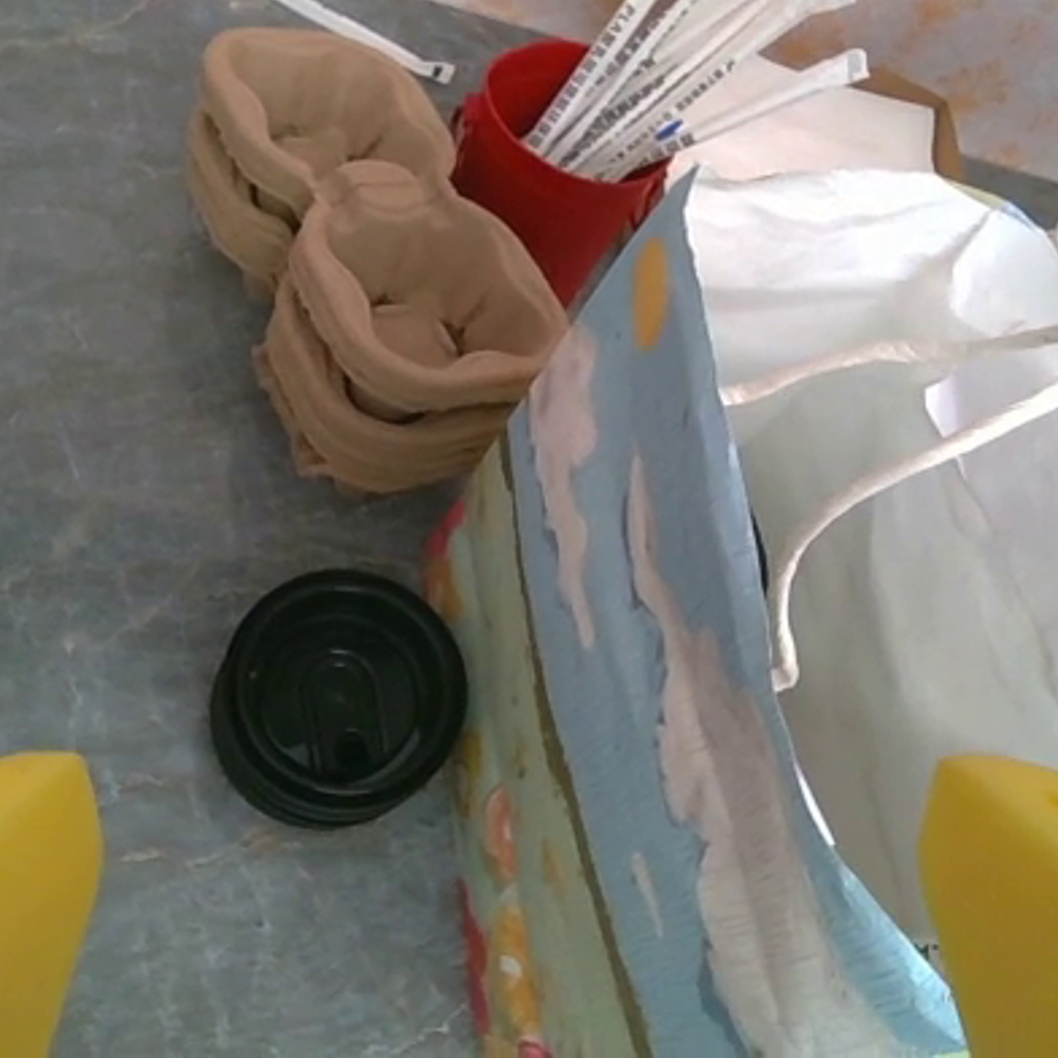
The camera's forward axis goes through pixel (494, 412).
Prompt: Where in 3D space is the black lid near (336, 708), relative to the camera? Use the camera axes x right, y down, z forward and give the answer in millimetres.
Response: (-59, 111, 399)

